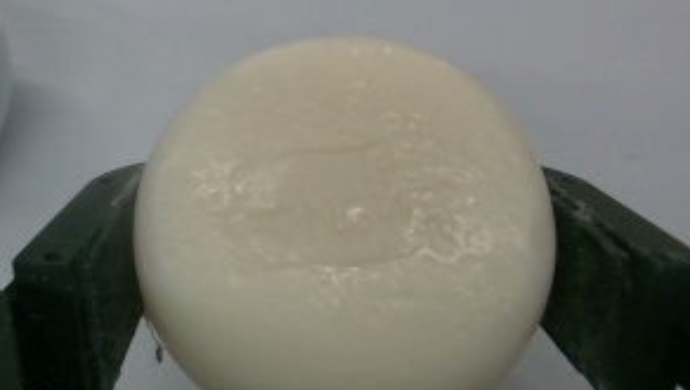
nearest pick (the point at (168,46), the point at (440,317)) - The point at (440,317).
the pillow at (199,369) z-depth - No pillow visible.
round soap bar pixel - (341,237)
